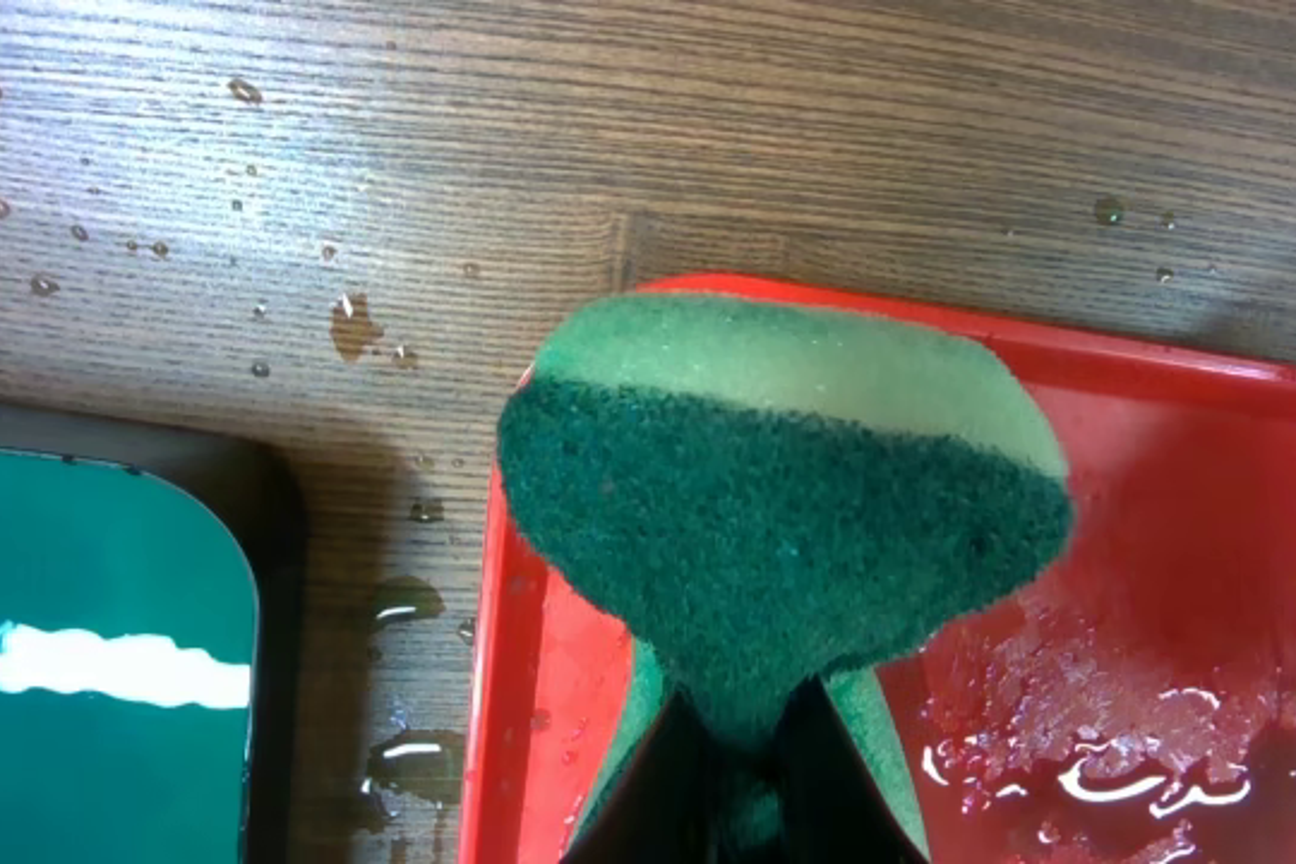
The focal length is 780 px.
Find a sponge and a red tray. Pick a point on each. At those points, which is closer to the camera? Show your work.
Sponge: pixel (786, 466), depth ~ 7.0 cm
Red tray: pixel (1227, 699), depth ~ 22.7 cm
Compare the depths: 7.0 < 22.7
Closer: sponge
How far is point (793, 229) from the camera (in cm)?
17.9
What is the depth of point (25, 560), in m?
0.172
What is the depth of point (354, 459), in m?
0.179
